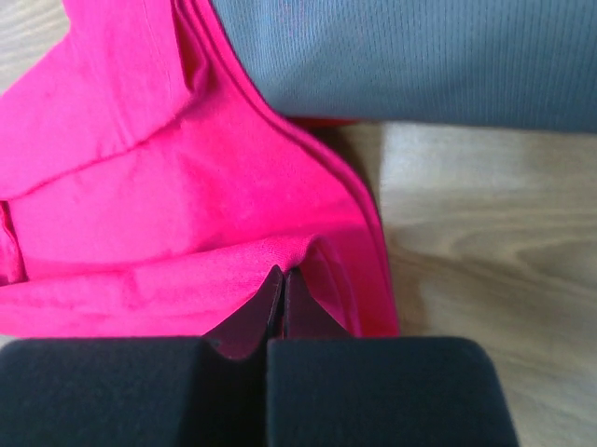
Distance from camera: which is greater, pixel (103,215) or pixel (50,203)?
pixel (50,203)
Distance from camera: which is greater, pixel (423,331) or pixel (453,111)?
pixel (423,331)
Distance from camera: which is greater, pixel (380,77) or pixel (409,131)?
pixel (409,131)
